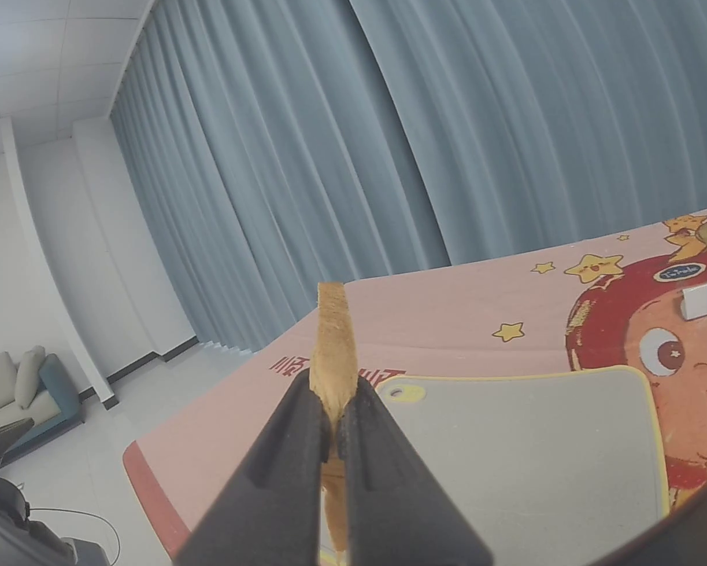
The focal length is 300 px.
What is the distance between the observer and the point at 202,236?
6.852 ft

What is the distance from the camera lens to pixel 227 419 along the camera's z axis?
37.8 centimetres

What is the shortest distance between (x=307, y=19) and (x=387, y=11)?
0.36 m

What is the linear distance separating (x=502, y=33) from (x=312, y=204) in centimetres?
105.3

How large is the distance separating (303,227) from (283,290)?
0.50 metres

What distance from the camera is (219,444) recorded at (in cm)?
33.1

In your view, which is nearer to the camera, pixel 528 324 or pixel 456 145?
pixel 528 324

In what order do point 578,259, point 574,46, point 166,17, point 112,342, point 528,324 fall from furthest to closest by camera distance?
point 112,342
point 166,17
point 574,46
point 578,259
point 528,324

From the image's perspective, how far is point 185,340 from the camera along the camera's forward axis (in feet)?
10.11

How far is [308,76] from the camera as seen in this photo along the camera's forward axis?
1.03 m

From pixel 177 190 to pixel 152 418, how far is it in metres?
1.75

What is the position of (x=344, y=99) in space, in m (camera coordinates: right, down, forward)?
(-0.029, -0.693, 1.003)

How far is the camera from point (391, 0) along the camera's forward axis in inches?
29.43

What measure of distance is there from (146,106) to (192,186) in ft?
3.07

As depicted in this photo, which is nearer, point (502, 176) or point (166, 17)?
point (502, 176)

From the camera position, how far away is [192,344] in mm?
3135

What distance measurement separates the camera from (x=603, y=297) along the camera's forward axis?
29.6 cm

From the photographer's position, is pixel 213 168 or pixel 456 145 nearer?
pixel 456 145

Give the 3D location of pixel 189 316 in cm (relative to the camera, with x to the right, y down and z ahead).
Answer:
(-172.6, 41.5, 298.3)

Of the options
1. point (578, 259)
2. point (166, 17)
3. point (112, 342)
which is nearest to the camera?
point (578, 259)

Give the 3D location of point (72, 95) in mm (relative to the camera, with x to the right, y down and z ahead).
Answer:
(-2699, -1637, 1769)

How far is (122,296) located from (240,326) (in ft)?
5.47

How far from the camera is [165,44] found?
143.1cm
